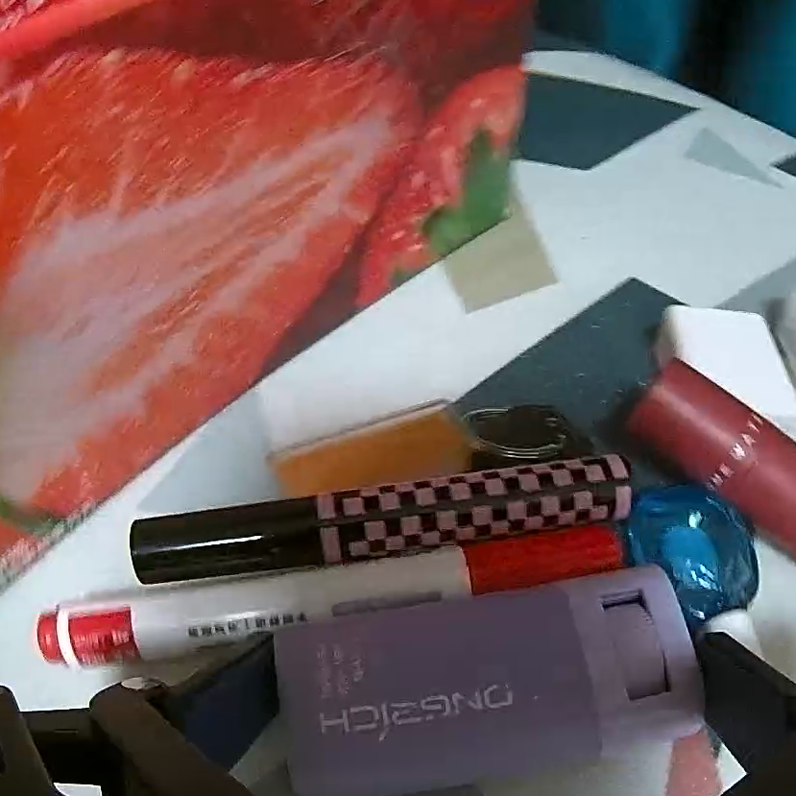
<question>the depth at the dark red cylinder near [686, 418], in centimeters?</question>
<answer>About 17.1 centimeters from the camera.</answer>
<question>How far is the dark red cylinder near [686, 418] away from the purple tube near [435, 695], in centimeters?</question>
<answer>Around 9.3 centimeters, point to point.</answer>
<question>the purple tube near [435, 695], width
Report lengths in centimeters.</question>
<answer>3.3 centimeters wide.</answer>
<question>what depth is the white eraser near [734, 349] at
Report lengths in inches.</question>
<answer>That's 8.2 inches.</answer>
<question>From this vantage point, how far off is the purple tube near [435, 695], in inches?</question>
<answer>Maybe 4.7 inches.</answer>
